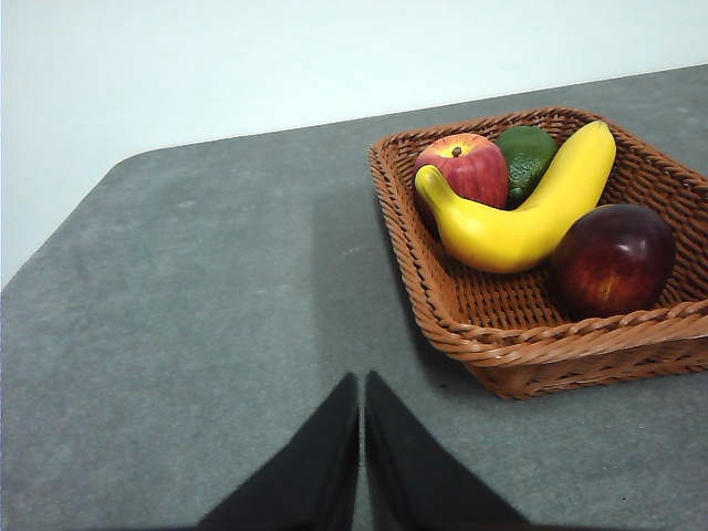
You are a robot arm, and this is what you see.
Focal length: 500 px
What distance separates pixel (62, 336) from pixel (124, 290)? Report lengths in m.
0.058 m
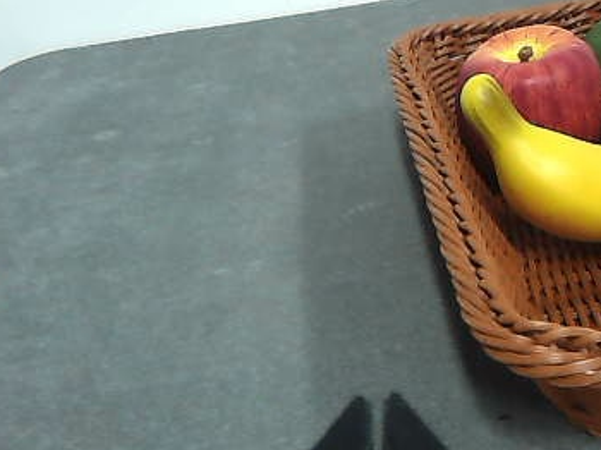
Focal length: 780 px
What distance separates pixel (100, 375) from pixel (55, 112)? Report lengths in m.
0.324 m
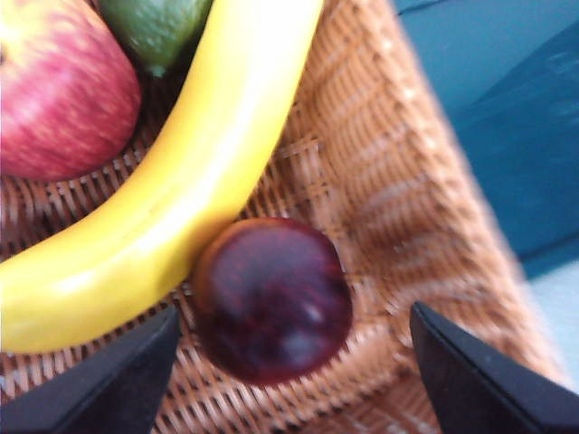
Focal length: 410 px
What distance separates pixel (453, 400) from pixel (256, 78)? Report lengths in m.
0.122 m
